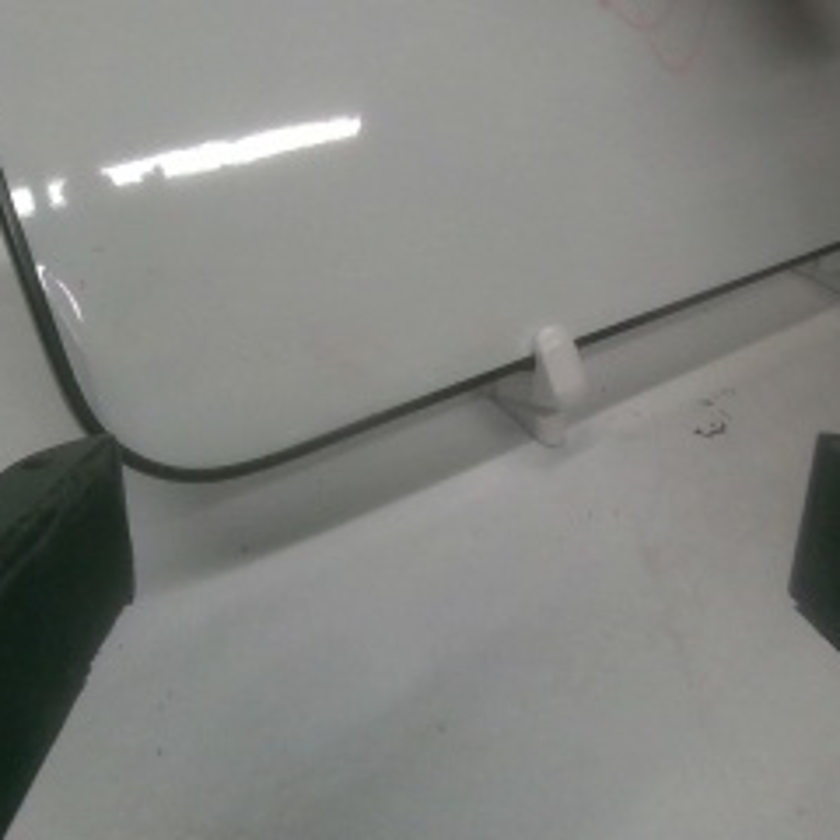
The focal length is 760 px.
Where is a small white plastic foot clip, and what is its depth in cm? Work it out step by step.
Pixel: (540, 393)
Edges: (522, 423), (579, 352)
Apparent size = √((579 − 522)² + (423 − 352)²) = 91 px
Physical size ≈ 2.8 cm
Distance = focal length × physical size / apparent size = 760 × 2.8 / 91 = 23.4 cm
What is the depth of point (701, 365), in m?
0.263
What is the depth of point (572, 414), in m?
0.239
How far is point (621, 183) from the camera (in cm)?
23.0
